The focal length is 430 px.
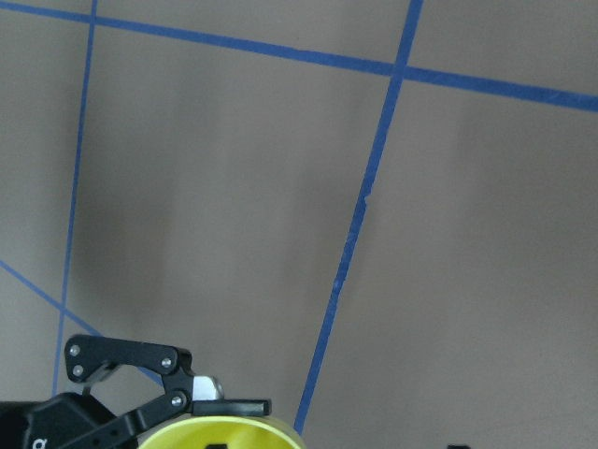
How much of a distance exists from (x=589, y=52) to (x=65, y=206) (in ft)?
1.961

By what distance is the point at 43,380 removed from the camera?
0.668 meters

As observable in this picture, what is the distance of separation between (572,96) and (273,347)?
1.060 feet

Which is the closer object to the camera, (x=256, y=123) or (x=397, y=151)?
(x=397, y=151)

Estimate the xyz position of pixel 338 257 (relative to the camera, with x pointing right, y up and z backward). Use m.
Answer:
(0.034, -0.030, -0.377)

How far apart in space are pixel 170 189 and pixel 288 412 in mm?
264

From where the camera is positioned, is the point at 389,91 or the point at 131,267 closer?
the point at 389,91

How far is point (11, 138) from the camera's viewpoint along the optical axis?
641 mm

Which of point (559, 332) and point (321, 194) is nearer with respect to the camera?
point (559, 332)

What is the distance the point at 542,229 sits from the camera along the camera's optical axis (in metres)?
0.294

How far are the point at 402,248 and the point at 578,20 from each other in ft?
0.627

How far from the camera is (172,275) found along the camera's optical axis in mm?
490

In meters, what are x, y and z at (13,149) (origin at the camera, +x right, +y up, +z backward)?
(-0.426, 0.110, -0.641)

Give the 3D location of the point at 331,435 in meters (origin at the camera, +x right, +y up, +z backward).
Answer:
(0.030, -0.198, -0.402)

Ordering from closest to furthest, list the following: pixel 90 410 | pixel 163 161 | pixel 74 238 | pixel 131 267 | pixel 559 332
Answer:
pixel 90 410 < pixel 559 332 < pixel 163 161 < pixel 131 267 < pixel 74 238

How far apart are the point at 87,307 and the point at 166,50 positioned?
0.355 meters

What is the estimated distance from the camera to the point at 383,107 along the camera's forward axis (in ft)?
1.121

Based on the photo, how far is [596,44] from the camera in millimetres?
267

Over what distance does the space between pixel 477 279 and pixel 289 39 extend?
10.01 inches

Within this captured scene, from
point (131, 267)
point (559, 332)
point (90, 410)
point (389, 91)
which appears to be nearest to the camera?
point (90, 410)

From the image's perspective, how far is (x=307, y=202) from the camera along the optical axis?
1.269ft

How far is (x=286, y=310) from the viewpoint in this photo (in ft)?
1.354

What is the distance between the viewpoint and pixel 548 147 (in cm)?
28.6
